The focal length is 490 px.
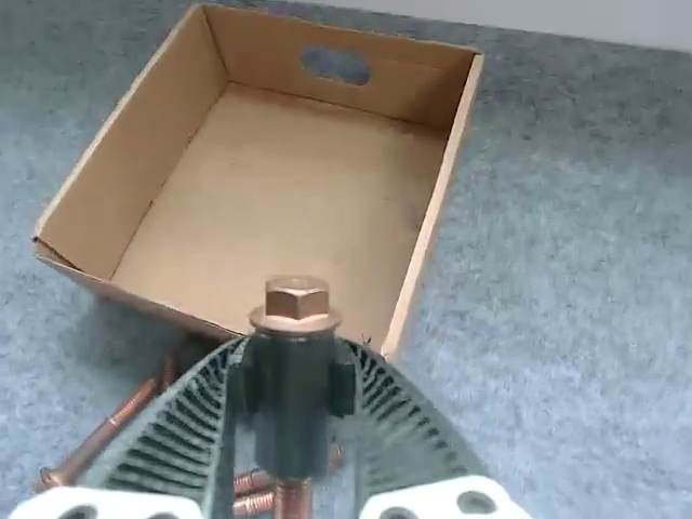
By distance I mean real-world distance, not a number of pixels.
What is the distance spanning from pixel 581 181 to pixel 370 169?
0.14m

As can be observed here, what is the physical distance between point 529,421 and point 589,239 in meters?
0.12

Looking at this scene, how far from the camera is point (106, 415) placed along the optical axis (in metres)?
0.28

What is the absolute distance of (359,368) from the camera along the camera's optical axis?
0.370 feet

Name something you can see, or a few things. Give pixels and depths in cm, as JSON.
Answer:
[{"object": "black sleeve", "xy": [289, 403], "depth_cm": 11.2}, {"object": "copper bolt", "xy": [297, 302], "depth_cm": 11.1}]

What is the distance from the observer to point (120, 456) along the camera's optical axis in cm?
8.3

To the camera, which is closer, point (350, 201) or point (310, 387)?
point (310, 387)

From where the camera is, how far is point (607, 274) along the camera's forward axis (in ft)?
0.95

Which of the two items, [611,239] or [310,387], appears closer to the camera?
[310,387]

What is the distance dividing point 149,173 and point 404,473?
30.7 centimetres

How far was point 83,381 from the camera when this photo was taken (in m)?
0.30

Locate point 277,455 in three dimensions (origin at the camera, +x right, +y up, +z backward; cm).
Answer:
(-1.5, -4.8, -11.4)

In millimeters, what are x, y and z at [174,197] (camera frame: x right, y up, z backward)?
(-118, 36, -352)

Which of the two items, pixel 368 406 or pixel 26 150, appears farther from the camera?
pixel 26 150

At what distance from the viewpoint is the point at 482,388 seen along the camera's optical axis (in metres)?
0.27

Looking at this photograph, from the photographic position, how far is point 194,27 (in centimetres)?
34.1

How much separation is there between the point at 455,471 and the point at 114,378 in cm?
26.7

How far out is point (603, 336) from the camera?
274 millimetres
